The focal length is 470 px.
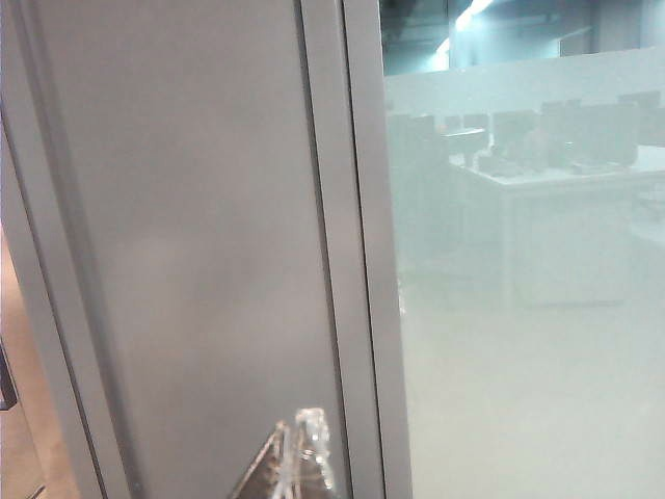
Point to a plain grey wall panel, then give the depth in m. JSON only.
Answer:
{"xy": [186, 250], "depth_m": 0.373}

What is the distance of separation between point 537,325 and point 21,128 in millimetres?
447

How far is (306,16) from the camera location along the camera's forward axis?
0.323 m

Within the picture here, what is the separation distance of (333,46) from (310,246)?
0.474 ft

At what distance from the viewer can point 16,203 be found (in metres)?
0.352

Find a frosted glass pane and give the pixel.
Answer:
(520, 312)

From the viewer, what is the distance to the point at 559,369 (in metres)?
0.434

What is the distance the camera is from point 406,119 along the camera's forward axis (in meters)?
0.386

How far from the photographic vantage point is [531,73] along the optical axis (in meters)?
0.373

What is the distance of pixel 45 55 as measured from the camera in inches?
13.53

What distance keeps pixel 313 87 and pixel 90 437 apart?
1.131 feet

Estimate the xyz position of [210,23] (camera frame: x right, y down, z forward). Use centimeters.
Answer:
(-9.0, -15.9, 33.5)

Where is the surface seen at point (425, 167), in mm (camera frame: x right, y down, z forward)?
(73, -67, 395)

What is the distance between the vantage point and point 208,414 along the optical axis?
1.342 ft

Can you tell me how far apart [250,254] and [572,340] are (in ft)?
0.966

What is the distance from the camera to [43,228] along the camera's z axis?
35.9 centimetres
